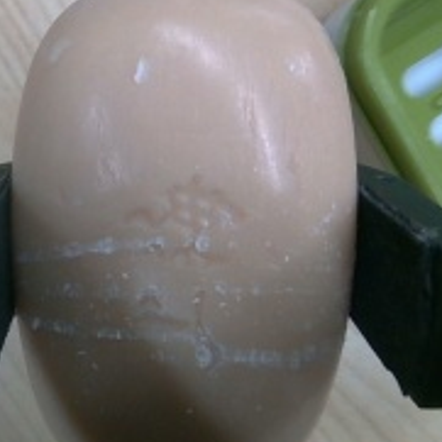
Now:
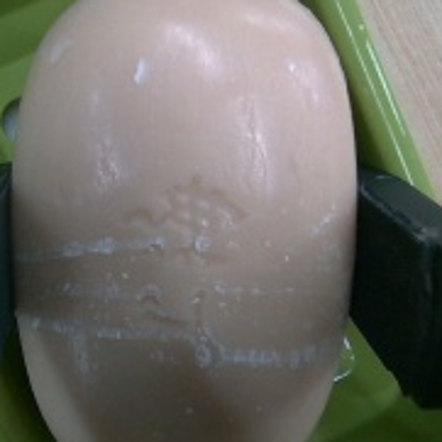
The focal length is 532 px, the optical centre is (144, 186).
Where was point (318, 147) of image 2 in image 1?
moved
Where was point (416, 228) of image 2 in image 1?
on the gripper
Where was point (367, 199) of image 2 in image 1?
on the gripper
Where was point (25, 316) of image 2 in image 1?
on the gripper
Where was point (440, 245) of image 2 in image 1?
on the gripper
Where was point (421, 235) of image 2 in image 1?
on the gripper
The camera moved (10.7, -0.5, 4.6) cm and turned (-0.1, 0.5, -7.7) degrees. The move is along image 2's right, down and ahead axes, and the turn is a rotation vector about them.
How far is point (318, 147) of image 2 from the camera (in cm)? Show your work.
In image 1: it moved, so can't triangulate
Depth by eye ≈ 7.8 cm
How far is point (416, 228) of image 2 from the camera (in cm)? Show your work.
In image 1: it moves with the camera, so can't triangulate
Depth by eye ≈ 7.5 cm
